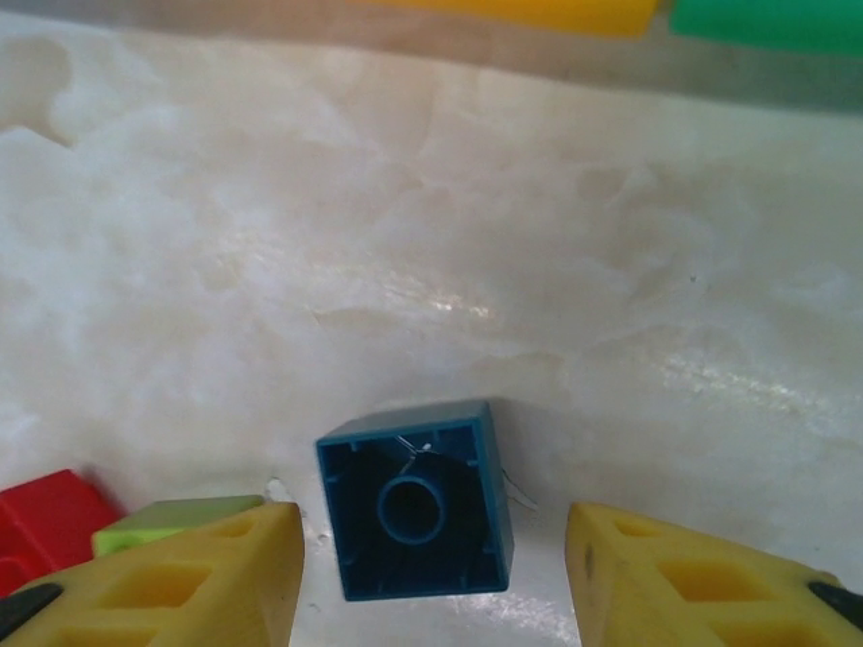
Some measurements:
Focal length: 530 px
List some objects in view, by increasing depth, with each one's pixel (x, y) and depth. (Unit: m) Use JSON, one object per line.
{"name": "dark blue plastic block", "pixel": [417, 499], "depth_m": 0.104}
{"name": "red plastic block", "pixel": [47, 523], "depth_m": 0.120}
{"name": "lime green block", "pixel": [161, 519], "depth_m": 0.121}

